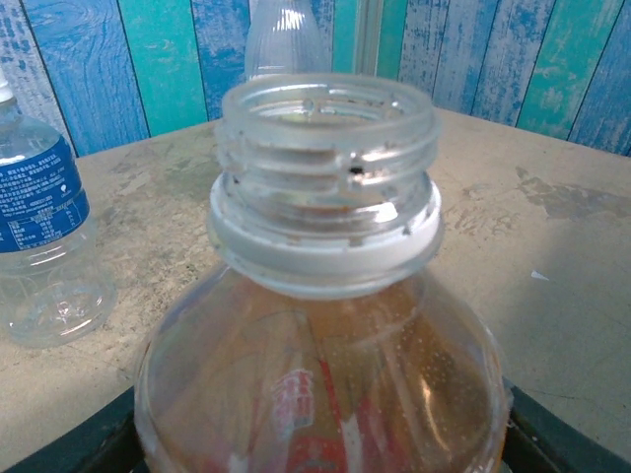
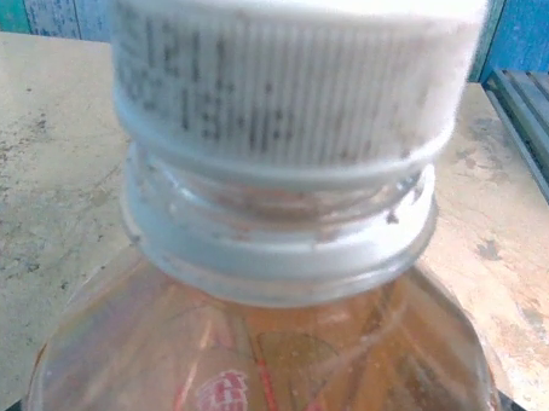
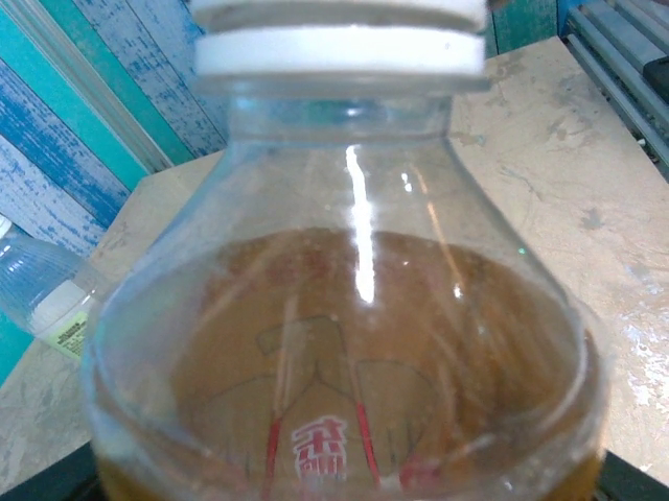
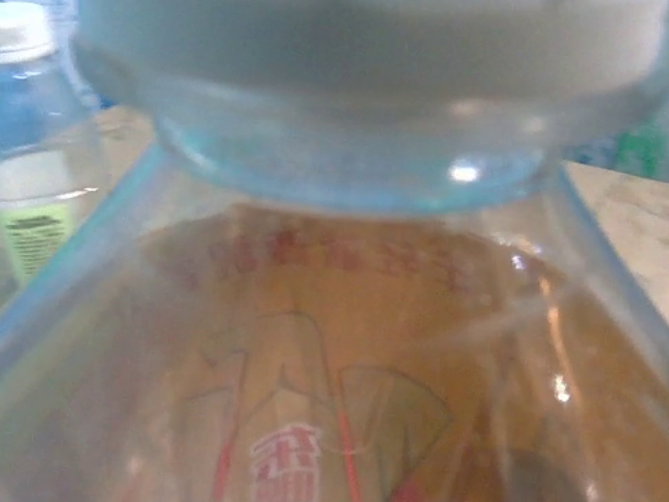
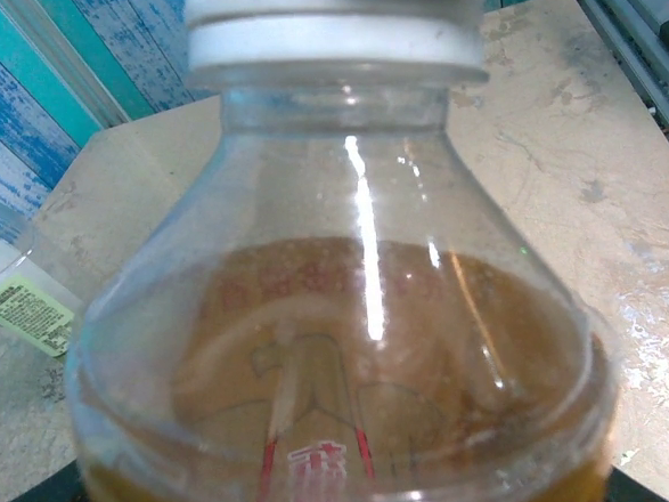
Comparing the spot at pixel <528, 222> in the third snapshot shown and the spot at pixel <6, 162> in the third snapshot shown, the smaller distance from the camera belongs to the spot at pixel <528, 222> in the third snapshot shown.
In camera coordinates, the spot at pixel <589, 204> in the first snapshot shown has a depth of 39.8 centimetres.
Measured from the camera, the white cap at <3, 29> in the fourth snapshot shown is 21.4 centimetres away.
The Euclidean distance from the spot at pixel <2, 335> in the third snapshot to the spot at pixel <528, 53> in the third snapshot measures 75.7 centimetres.
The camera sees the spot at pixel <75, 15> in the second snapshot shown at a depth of 67.1 centimetres.
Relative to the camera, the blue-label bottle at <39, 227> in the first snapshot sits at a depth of 19.3 centimetres.
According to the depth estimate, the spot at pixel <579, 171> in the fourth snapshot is 55.0 centimetres from the camera.
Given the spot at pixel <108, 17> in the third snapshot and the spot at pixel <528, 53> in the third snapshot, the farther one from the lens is the spot at pixel <108, 17> in the third snapshot.
